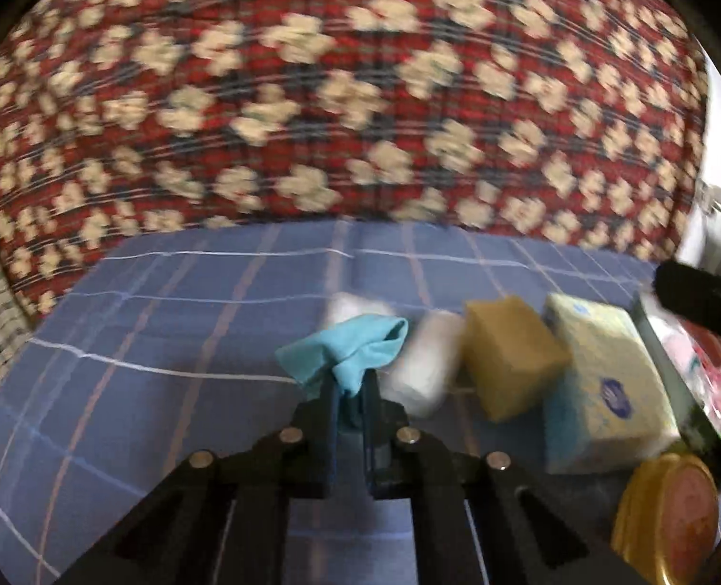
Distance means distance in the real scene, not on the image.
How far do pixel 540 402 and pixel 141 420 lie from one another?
0.27 metres

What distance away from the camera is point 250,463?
2.44 inches

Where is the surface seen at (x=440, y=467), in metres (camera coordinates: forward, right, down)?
(0.062, 0.021, 0.044)

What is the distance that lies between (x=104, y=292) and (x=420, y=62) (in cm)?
46.2

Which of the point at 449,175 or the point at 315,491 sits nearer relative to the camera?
the point at 315,491

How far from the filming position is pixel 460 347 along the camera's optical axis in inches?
7.31

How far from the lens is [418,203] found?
0.39m

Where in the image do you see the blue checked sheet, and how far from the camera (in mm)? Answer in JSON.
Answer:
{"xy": [168, 322], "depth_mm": 219}

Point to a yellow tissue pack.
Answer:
[606, 384]

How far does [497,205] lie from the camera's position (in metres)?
0.40

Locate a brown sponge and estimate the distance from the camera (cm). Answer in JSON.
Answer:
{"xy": [511, 356], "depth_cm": 13.9}

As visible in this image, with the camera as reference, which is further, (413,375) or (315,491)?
(413,375)

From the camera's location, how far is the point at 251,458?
6.4 cm

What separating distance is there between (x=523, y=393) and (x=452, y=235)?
0.28 meters

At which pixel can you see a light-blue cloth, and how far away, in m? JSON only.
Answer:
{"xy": [354, 337], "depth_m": 0.116}

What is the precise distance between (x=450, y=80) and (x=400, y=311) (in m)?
0.29

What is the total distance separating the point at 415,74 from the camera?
269 mm

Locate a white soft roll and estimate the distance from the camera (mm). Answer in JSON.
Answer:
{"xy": [425, 370], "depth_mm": 156}

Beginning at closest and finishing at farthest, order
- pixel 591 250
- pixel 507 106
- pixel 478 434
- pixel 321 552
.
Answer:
pixel 321 552, pixel 478 434, pixel 507 106, pixel 591 250

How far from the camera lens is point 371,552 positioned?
0.10m

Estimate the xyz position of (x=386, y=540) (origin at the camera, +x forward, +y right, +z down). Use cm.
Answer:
(10.1, 1.4, 11.8)

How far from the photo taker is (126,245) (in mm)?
354

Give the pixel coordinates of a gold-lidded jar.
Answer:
(668, 518)
